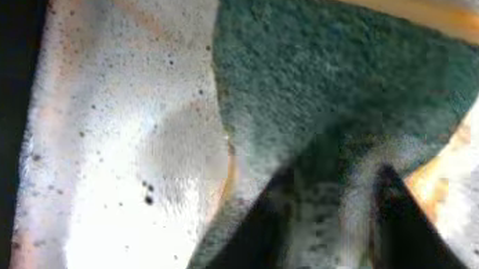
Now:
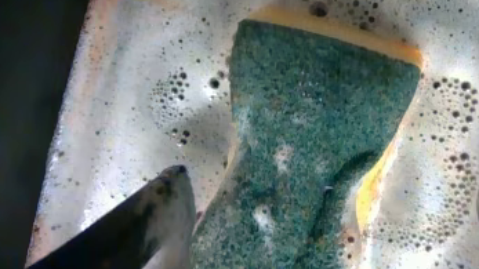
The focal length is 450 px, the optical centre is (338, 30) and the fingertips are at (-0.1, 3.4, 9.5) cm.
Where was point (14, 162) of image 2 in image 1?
out of view
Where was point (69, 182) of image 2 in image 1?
[50, 191]
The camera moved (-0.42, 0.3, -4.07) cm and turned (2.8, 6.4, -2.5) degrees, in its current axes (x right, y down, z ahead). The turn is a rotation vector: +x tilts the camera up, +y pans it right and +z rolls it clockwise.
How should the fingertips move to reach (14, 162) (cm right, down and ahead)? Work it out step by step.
Same point in image 1: out of view, so can't triangulate
Depth ≈ 15.4 cm
Right of the camera ≈ -11.3 cm
Down from the camera ≈ 4.6 cm
Offset = (right, down, depth) − fingertips = (-11.3, 4.6, 15.4) − (-0.1, 3.4, 9.5) = (-11.2, 1.2, 5.9) cm
Between the fingers? no
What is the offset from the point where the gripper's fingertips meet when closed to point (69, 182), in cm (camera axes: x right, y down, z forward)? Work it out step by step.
Same point in image 1: (50, 191)
Lens distortion: small
Without the rotation = (50, 191) rotated by (-2.8, -6.4, 2.5) degrees = (-42, 216)
Disparity in x = -42 − 69 = -111 px
Pixels from centre = -42 − 338 = -380 px
Depth = (focal length × move right − pixels from centre × move ahead) / disparity = (450 × (-0.42) − (-380) × (-4.07)) / (-111) = (-189 − 1546.6) / (-111) = -1735.6 / (-111) = 15.6 cm
Right of the camera = (x − centre x) × depth / focal length = (69 − 338) × 15.6 / 450 = -9.3 cm
Down from the camera = (y − centre y) × depth / focal length = (182 − 30) × 15.6 / 450 = 5.3 cm
Offset = (right, down, depth) − fingertips = (-9.3, 5.3, 15.6) − (-0.1, 3.4, 9.5) = (-9.2, 1.9, 6.1) cm
Between the fingers? no
